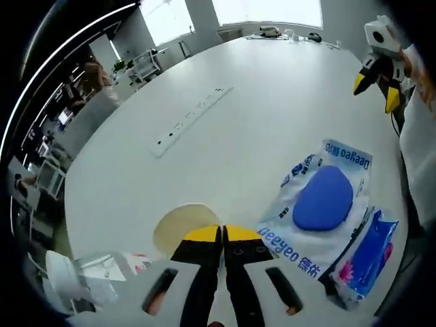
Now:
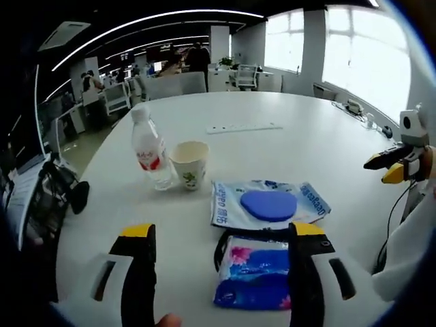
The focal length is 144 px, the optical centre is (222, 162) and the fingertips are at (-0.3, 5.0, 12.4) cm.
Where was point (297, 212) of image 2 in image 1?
[351, 183]
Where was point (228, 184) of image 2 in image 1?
[267, 219]
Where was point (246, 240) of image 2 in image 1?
[343, 258]
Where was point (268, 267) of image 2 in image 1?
[373, 256]
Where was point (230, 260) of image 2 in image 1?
[345, 284]
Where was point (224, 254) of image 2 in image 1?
[338, 288]
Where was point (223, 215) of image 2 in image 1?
[309, 266]
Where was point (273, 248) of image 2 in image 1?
[363, 237]
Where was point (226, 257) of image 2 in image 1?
[342, 286]
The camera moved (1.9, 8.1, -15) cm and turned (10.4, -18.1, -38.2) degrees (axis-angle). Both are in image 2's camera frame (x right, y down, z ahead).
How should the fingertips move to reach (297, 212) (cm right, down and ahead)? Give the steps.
Match in image 1: (351, 183)
Lens distortion: too large to triangulate
Depth ≈ 21.8 cm
Right of the camera ≈ 13.2 cm
Down from the camera ≈ 9.0 cm
From the fingertips = (right, down, depth) - fingertips = (13.2, 9.0, 21.8) - (-0.3, 5.0, 12.4) = (13.5, 4.0, 9.4) cm
Would closing now pinch that exact spot? no
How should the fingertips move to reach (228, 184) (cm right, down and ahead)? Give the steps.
Match in image 1: (267, 219)
Lens distortion: small
With the camera's turn undone = (267, 219) rotated by (-10.4, 18.1, 38.2) degrees = (260, 297)
Shift in y = 297 - 184 = 113 px
Pixels from centre = 297 - 162 = 135 px
Depth = (focal length · move down - pixels from centre · move ahead) / shift = (144 · 8.1 - 135 · (-15)) / 113 = (1166.4 - (-2025)) / 113 = 3191.4 / 113 = 28.2 cm
Right of the camera ≈ 1.2 cm
Down from the camera ≈ 4.5 cm
From the fingertips = (right, down, depth) - fingertips = (1.2, 4.5, 28.2) - (-0.3, 5.0, 12.4) = (1.5, -0.5, 15.8) cm
Would closing now pinch that exact spot? no
